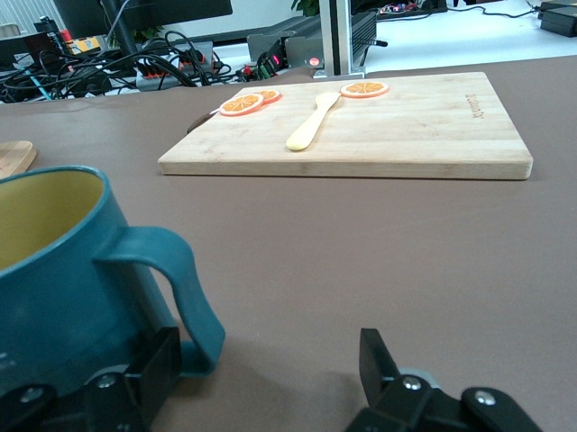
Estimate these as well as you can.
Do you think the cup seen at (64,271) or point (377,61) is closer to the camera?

The cup seen at (64,271) is nearer.

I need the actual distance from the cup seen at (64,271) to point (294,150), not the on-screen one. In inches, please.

That's roughly 9.4 inches.

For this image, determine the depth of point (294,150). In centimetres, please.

Around 32.2 centimetres.

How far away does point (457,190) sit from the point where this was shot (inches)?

About 10.5 inches.

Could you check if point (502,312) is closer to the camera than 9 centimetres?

No

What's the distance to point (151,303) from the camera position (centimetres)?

Somewhere near 15.2 centimetres.

